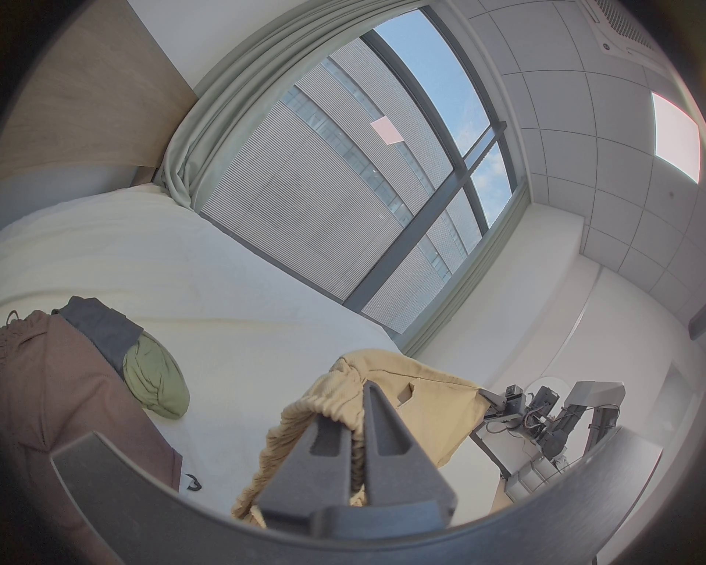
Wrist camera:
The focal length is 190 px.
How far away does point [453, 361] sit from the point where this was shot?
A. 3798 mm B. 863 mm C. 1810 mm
C
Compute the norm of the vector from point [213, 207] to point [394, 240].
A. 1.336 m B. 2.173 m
A
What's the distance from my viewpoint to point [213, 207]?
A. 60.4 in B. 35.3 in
B
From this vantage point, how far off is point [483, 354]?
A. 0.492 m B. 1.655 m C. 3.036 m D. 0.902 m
B
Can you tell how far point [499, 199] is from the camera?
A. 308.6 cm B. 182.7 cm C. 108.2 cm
B
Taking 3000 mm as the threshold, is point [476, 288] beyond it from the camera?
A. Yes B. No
B
